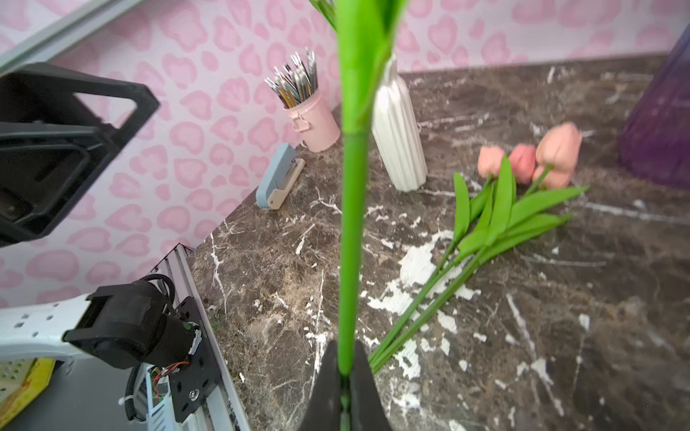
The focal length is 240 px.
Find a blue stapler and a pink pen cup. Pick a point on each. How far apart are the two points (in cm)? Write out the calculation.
Blue stapler: at (286, 166), depth ≈ 54.3 cm
Pink pen cup: at (312, 119), depth ≈ 54.1 cm
Difference in the image plane ≈ 11.6 cm
Depth difference = 54.3 − 54.1 = 0.2 cm
Total distance = √(difference in the image plane² + depth difference²) = √(11.6² + 0.2²) = 11.6 cm
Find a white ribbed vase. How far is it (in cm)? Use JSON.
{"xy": [394, 123], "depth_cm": 30.7}
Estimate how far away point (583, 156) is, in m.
0.304
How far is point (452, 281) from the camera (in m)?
0.267
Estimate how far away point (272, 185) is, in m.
0.511
